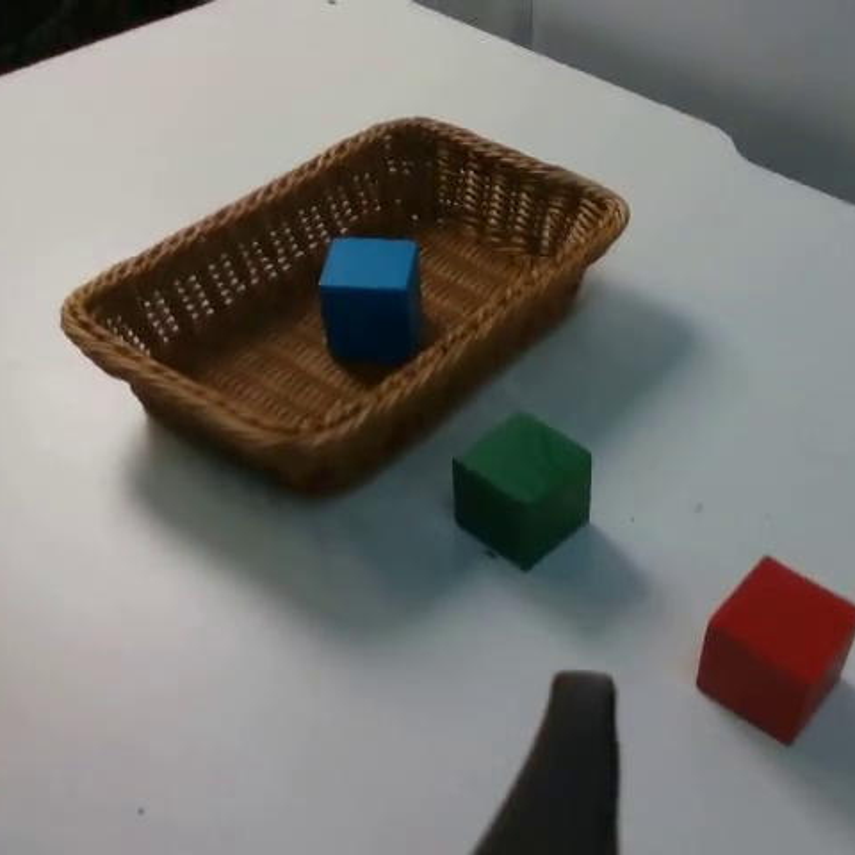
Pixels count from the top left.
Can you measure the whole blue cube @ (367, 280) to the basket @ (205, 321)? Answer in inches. 4.4
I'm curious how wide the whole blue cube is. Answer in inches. 2.2
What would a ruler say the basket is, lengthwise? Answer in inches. 11.7
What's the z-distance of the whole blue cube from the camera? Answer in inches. 23.8
